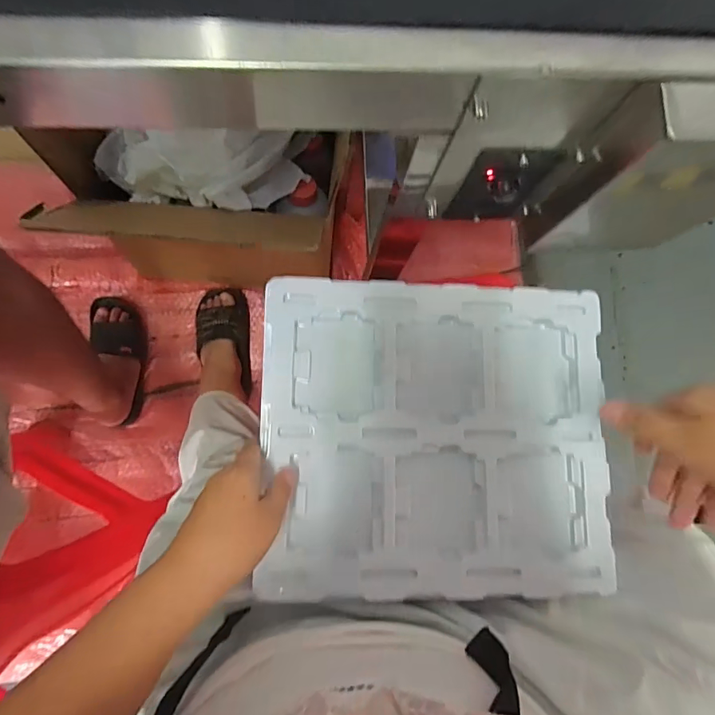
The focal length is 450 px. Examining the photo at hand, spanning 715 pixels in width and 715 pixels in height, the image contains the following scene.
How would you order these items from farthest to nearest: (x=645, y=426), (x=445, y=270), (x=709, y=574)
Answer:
(x=445, y=270) > (x=709, y=574) > (x=645, y=426)

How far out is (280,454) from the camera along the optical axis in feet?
1.264

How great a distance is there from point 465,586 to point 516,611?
6.0 cm

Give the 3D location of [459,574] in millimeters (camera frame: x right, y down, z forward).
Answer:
(88, 189, 387)

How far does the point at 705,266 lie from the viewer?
1.099m

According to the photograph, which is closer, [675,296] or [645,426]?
[645,426]

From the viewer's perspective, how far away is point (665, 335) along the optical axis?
3.463 feet

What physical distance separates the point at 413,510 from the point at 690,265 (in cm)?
109.6

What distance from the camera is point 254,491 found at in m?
0.325

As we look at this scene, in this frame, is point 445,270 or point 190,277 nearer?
point 190,277

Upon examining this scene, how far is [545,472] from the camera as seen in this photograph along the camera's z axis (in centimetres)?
41.0

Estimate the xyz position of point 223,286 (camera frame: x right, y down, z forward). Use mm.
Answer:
(-265, -141, 881)

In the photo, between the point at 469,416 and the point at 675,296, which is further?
the point at 675,296

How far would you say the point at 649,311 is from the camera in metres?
1.063

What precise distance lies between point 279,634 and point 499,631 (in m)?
0.186

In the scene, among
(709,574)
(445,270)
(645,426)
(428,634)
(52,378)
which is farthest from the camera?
(445,270)

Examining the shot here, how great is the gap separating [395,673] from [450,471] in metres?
0.162

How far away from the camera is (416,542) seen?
391 millimetres

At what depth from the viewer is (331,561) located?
384 millimetres

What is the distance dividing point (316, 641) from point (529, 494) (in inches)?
8.66

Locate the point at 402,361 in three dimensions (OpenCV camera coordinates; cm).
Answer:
(4.2, 0.3, 41.3)

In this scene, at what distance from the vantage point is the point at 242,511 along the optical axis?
1.004 ft

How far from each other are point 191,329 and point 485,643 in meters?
0.799
